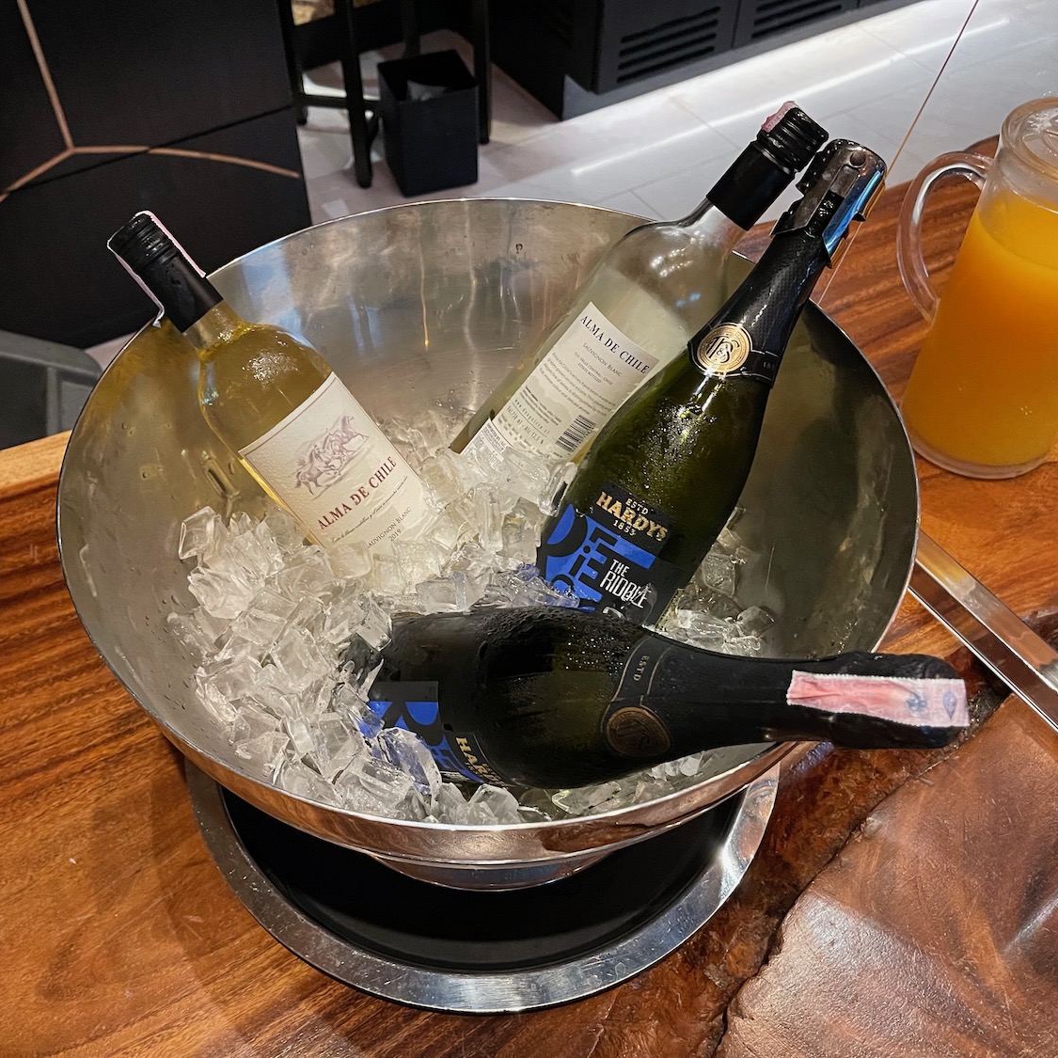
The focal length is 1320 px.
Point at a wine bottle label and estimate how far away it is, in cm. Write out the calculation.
Pixel: (339, 471)
Opposite edges: (280, 422), (403, 529)
Size in the image = sqrt((403 - 280)^2 + (529 - 422)^2) = 163 px
Real size ≈ 8.4 cm
Distance from the camera = focal length * real size / size in the image = 1320 * 8.4 / 163 = 68.0 cm
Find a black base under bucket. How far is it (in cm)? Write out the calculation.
Pixel: (480, 925)
Opposite edges: (243, 900), (720, 905)
Size in the image = sqrt((720 - 243)^2 + (905 - 900)^2) = 477 px
Real size ≈ 23.7 cm
Distance from the camera = focal length * real size / size in the image = 1320 * 23.7 / 477 = 65.6 cm
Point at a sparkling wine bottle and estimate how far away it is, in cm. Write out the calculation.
Pixel: (632, 696)
Opposite edges: (373, 687), (966, 708)
Size in the image = sqrt((966 - 373)^2 + (708 - 687)^2) = 593 px
Real size ≈ 27.9 cm
Distance from the camera = focal length * real size / size in the image = 1320 * 27.9 / 593 = 62.1 cm
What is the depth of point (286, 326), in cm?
75.6
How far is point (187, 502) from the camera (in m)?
0.735
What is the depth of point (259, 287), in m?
0.738
